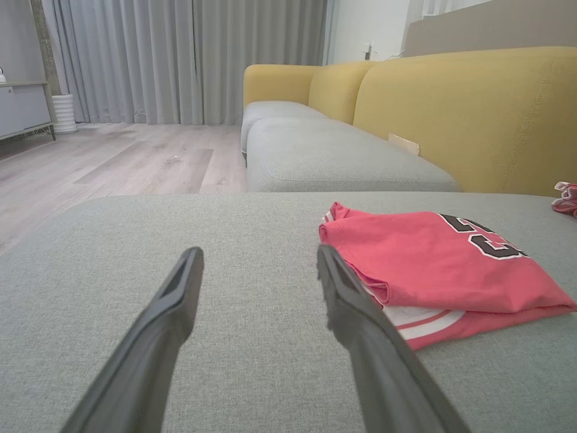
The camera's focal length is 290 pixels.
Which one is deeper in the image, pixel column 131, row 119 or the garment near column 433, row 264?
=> The more distant is pixel column 131, row 119.
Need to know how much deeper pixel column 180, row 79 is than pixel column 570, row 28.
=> 2.6 m farther.
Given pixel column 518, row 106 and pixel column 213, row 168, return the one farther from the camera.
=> Pixel column 213, row 168, I'd say.
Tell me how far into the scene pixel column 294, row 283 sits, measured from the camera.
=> That's 0.3 m.
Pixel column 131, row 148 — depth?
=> Somewhere near 2.4 m.
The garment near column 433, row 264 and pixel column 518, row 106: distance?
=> Just about 0.7 m.
